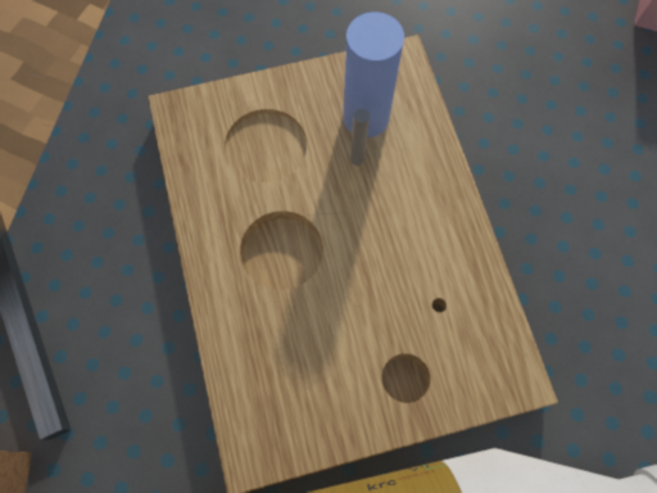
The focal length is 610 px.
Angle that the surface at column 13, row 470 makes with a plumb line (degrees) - 0 deg
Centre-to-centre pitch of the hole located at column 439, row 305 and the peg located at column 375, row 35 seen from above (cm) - 10.2 cm
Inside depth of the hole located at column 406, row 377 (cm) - 1.4 cm
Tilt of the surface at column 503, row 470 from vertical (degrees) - 36 deg
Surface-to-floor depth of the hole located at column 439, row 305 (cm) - 1.2 cm
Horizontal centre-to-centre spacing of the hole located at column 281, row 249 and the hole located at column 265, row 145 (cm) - 5.5 cm
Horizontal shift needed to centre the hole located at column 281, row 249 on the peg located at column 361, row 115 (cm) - 5.9 cm
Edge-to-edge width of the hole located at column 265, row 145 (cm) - 4.1 cm
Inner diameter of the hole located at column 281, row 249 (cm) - 3.9 cm
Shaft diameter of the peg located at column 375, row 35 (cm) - 2.3 cm
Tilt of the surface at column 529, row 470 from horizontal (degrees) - 58 deg
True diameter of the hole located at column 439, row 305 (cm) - 0.7 cm
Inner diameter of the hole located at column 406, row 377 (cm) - 2.1 cm
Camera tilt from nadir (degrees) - 19 deg
